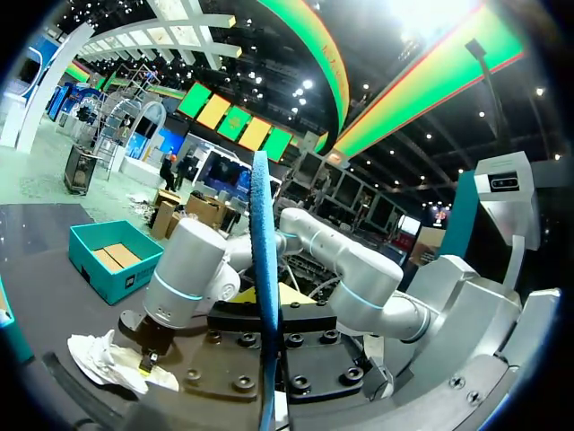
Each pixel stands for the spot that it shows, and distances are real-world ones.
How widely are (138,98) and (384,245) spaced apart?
7.380 m

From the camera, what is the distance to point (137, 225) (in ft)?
7.985

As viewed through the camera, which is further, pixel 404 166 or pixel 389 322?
pixel 404 166

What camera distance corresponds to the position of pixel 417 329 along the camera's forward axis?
12.49 inches

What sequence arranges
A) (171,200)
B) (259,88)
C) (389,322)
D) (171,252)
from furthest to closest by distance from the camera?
(259,88) > (171,200) > (389,322) > (171,252)

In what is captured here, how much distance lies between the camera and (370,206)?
7.933 ft

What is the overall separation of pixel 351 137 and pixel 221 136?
4.543m

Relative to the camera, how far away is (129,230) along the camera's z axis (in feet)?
2.367

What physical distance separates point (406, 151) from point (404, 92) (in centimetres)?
314.9

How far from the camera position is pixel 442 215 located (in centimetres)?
553.5

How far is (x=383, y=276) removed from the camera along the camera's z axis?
0.319 metres

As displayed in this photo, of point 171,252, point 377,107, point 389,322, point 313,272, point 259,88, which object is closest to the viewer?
point 171,252

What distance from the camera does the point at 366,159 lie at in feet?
21.942

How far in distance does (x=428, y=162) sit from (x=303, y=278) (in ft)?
19.742

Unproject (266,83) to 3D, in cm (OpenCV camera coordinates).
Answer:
(-46.7, -455.0, 547.6)

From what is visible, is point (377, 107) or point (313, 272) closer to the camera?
point (313, 272)

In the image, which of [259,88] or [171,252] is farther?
[259,88]

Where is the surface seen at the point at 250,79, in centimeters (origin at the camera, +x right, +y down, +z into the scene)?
(-107.2, -490.7, 557.0)

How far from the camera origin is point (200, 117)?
19.493 feet

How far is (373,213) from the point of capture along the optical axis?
7.974 feet

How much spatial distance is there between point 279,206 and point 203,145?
5356 millimetres

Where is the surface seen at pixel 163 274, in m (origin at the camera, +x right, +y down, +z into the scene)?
(-0.187, 0.095, 0.253)

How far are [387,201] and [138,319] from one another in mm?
2872
